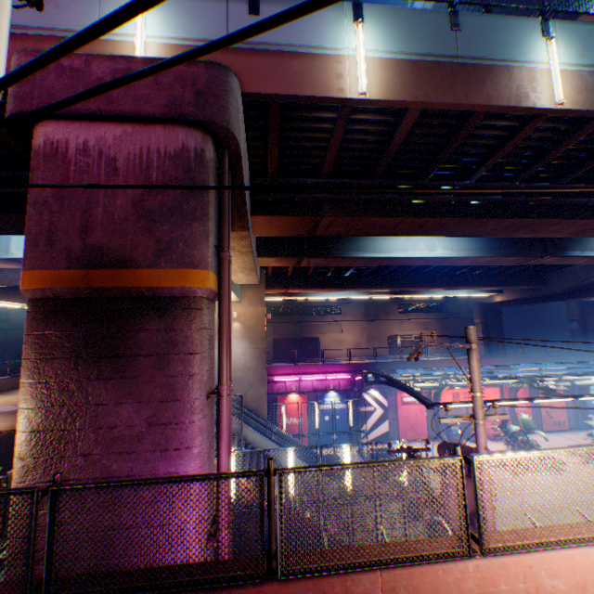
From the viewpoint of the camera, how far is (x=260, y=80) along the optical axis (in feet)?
22.4

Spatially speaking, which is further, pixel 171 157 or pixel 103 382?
pixel 171 157

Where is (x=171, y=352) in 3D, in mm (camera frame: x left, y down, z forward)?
(2213, 972, 5227)

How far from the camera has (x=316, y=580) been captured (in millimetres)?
3498

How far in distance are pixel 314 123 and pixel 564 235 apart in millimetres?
12499

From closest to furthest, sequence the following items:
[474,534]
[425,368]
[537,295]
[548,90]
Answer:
[474,534] → [548,90] → [425,368] → [537,295]

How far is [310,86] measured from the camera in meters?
6.92

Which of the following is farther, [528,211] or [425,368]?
[425,368]

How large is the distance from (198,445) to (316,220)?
25.9 ft

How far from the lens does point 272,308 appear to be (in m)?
47.6

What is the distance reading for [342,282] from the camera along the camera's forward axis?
27.1 meters

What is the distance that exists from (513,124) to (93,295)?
11303 mm

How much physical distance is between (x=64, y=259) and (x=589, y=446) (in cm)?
849

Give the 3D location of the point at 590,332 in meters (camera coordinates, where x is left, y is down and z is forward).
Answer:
(-39.32, 4.78, 39.75)

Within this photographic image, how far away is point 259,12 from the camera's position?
6957mm

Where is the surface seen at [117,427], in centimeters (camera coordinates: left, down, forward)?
(302, 219, 500)

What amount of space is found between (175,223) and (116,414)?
3469 millimetres

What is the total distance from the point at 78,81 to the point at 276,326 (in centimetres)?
4299

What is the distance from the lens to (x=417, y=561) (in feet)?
11.7

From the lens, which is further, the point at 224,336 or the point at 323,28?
the point at 323,28

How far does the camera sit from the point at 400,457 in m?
9.13

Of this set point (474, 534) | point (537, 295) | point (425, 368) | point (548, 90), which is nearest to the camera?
point (474, 534)

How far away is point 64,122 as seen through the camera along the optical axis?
5.49m
